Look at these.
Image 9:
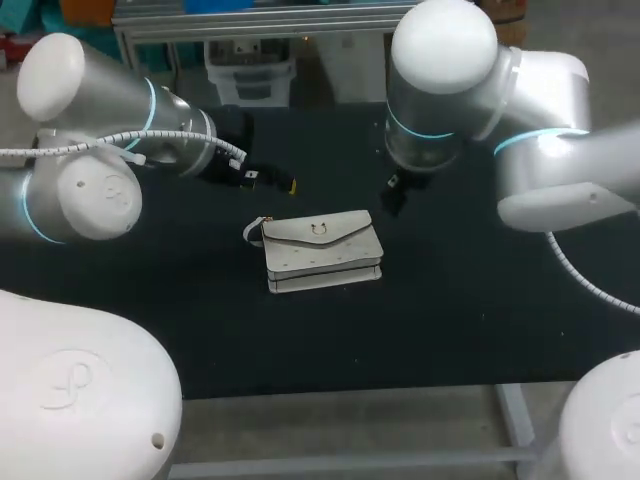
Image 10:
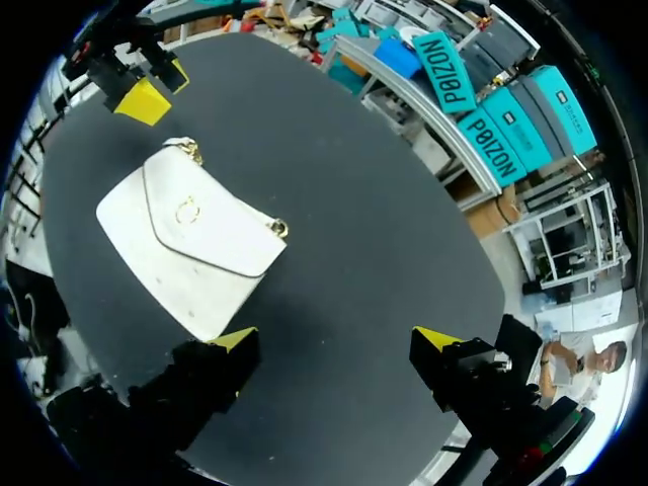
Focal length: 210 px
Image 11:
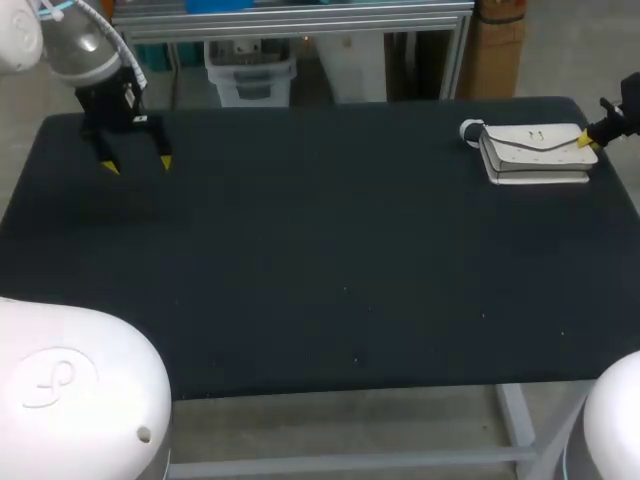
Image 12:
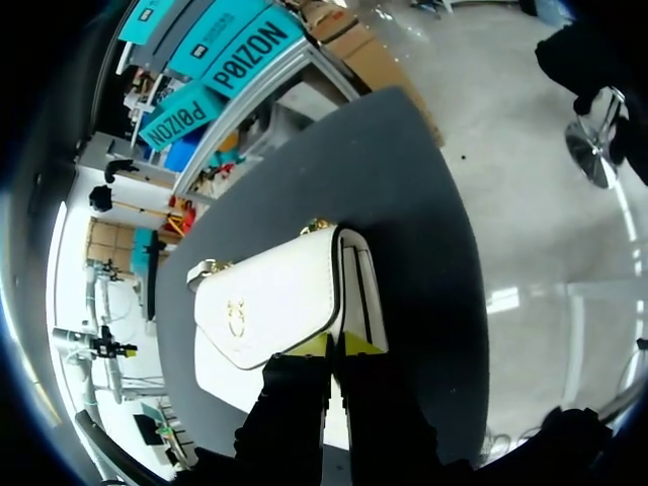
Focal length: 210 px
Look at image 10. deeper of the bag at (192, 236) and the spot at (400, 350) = spot at (400, 350)
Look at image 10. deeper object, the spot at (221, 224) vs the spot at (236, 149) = spot at (236, 149)
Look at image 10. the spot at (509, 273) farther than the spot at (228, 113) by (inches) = 75.8
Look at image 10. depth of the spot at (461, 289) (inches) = 15.2
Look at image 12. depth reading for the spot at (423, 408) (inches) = 4.3
